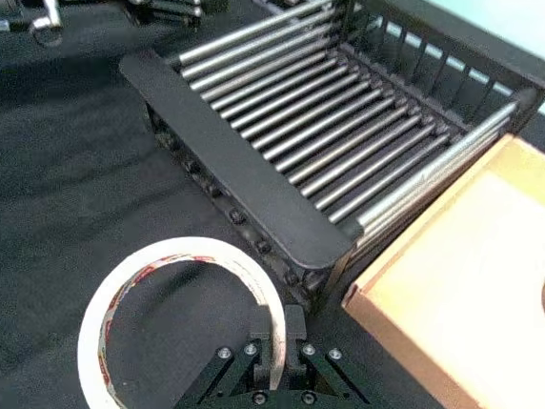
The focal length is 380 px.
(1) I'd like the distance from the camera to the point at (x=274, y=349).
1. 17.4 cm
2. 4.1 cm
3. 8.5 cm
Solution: 1.
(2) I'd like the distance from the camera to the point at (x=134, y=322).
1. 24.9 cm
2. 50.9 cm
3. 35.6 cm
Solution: 1.
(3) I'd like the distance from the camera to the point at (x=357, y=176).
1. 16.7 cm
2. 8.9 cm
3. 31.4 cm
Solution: 3.
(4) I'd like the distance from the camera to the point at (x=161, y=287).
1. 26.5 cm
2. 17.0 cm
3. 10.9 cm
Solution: 1.
